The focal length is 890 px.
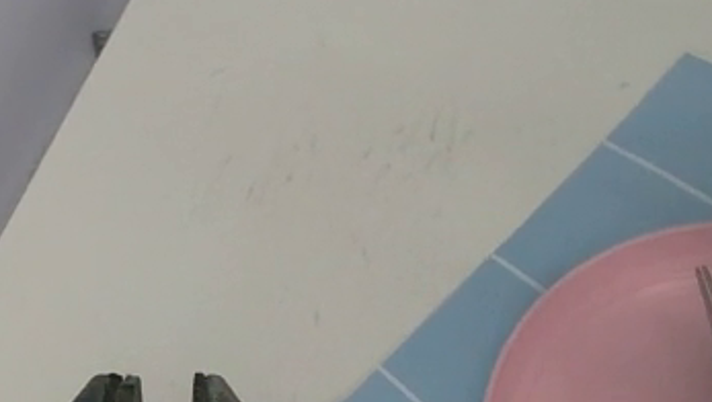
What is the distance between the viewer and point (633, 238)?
1.504 feet

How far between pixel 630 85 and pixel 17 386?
406 millimetres

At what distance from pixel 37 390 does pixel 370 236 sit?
0.761 feet

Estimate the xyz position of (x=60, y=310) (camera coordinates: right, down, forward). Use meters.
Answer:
(-0.195, 0.072, 0.564)

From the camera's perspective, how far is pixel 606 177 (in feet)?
1.650

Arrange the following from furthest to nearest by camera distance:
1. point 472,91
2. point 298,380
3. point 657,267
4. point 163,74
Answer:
point 163,74, point 472,91, point 298,380, point 657,267

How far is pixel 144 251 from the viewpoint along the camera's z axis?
1.857ft

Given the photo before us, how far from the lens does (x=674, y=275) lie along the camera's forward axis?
0.456m

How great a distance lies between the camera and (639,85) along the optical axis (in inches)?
20.68

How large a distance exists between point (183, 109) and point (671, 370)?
0.344m

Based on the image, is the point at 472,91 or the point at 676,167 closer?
the point at 676,167

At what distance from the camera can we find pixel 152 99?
62.6 centimetres

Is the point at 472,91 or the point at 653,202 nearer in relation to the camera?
the point at 653,202

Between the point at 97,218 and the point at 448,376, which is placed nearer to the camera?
the point at 448,376

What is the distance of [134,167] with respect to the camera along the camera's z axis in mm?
601

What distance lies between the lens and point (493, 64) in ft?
1.832

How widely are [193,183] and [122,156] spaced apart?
66 mm

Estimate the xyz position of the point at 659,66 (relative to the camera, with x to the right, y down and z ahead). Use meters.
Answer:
(0.158, -0.070, 0.528)

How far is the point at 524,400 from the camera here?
440mm

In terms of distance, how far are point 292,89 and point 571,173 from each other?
18.5 cm

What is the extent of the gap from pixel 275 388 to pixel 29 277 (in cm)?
20.6

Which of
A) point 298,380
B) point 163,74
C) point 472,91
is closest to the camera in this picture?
point 298,380

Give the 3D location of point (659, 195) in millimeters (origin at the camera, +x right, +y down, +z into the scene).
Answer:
(149, -1, 489)
